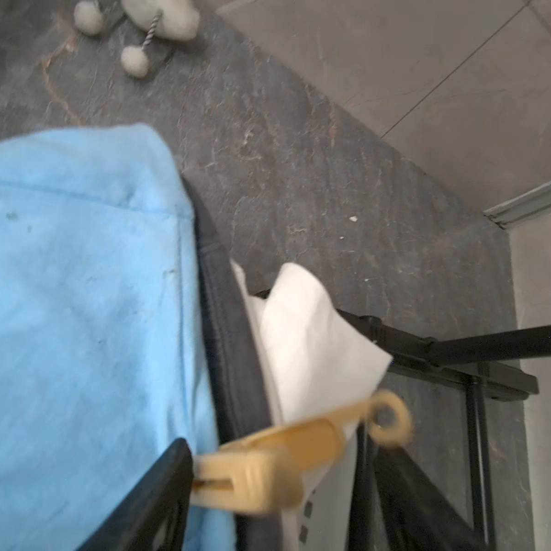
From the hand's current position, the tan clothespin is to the left.
